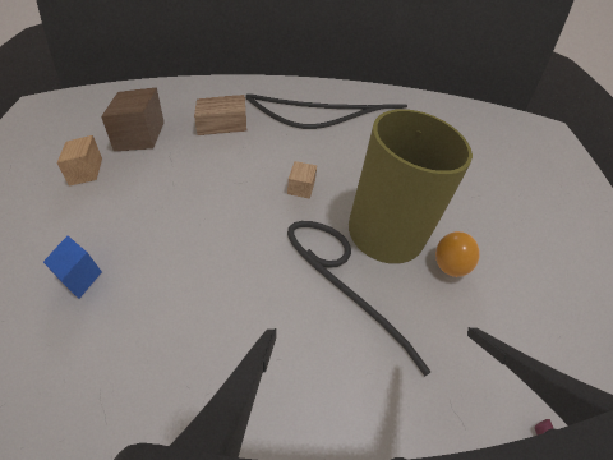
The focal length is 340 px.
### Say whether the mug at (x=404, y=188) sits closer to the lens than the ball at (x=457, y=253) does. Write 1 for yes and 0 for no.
1

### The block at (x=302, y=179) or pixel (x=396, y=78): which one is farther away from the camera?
Pixel (x=396, y=78).

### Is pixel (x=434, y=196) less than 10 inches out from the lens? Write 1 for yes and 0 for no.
1

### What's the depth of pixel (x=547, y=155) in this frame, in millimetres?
428 millimetres.

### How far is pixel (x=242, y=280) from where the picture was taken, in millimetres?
266 millimetres.

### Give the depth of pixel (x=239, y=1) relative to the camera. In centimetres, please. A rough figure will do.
50 centimetres.

